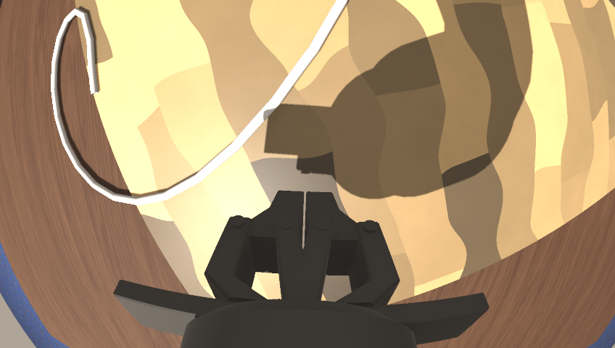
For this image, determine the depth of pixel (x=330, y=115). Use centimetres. 12.3 centimeters
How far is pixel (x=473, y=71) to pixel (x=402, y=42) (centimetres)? 4.1 centimeters
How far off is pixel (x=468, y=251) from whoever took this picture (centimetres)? 14.0 centimeters
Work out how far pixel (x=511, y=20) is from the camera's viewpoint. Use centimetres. 9.9 centimeters
